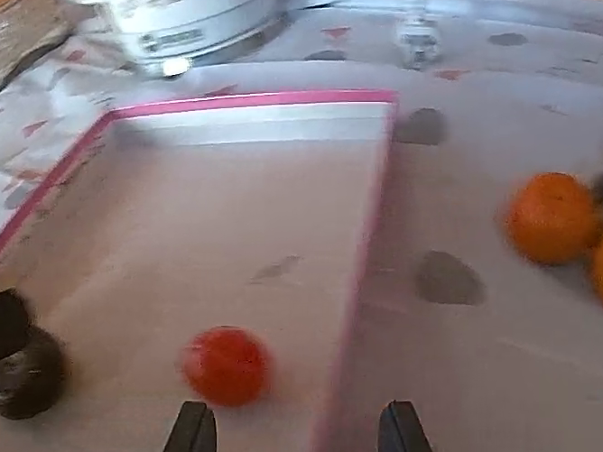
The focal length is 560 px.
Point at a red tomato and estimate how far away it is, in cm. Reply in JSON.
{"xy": [225, 364], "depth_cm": 18.7}
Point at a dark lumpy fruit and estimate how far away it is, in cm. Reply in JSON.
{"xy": [24, 385], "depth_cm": 19.4}
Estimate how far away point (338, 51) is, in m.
0.401
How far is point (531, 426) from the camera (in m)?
0.175
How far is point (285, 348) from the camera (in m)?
0.213
